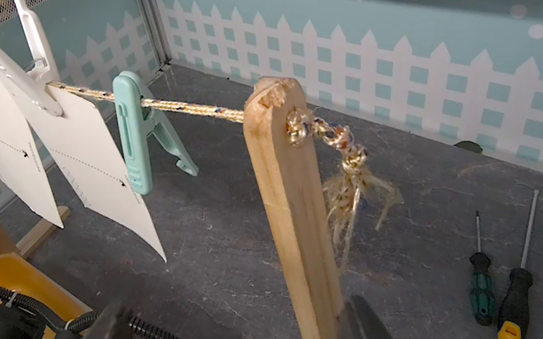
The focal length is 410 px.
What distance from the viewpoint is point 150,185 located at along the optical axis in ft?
0.69

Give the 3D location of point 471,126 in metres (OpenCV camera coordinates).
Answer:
(0.349, -0.077, 0.771)

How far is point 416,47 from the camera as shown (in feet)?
2.37

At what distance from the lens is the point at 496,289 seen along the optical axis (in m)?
0.59

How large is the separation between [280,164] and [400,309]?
48.9cm

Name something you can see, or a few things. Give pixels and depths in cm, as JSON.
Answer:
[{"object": "teal clothespin", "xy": [135, 134], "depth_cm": 19.1}]

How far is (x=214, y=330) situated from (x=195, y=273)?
8.7 cm

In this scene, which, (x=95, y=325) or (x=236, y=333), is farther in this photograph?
(x=236, y=333)

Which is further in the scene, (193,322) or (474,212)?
(474,212)

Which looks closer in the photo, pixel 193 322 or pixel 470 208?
pixel 193 322

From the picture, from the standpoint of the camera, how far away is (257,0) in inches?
32.43

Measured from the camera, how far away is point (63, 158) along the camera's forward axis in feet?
0.93

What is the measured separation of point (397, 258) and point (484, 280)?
10.5 centimetres

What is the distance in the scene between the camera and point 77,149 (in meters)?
0.26

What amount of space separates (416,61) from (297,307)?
0.63 m

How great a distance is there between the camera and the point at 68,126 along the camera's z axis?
0.24m

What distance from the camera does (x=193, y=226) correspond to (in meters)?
0.70

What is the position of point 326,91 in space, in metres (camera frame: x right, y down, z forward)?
(0.115, -0.160, 0.887)
